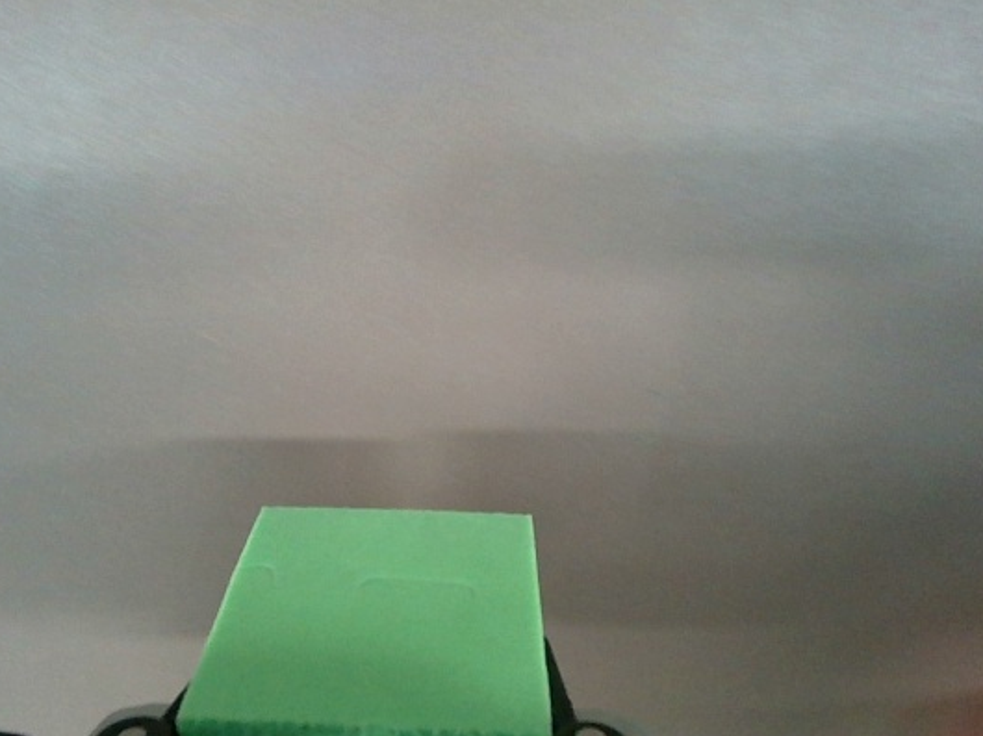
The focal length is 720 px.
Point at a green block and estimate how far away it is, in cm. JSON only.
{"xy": [364, 716], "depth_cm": 11.0}
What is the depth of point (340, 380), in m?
0.220
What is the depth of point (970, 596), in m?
0.242
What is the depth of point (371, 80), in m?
0.190
